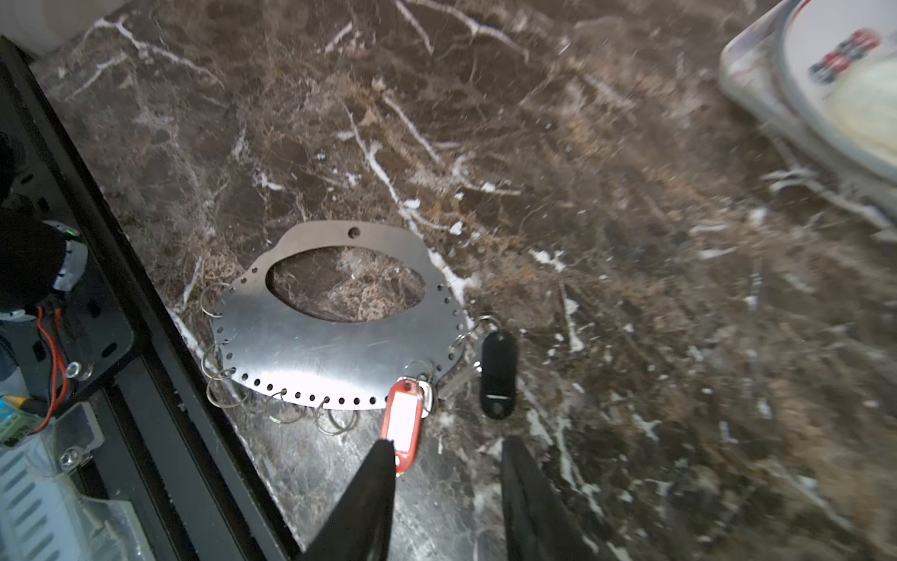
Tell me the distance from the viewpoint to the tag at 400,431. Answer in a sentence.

The tag at 400,431 sits 0.185 meters from the camera.

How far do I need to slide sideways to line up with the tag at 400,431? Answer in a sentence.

Measured sideways from the fingers, the position of the tag at 400,431 is 0.029 meters to the left.

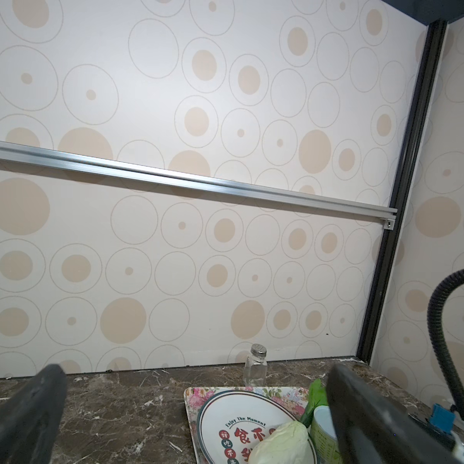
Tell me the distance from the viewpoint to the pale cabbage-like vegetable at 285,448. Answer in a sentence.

The pale cabbage-like vegetable at 285,448 sits 0.388 meters from the camera.

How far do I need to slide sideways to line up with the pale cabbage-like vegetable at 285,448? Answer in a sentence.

Measured sideways from the fingers, the position of the pale cabbage-like vegetable at 285,448 is 0.138 meters to the right.

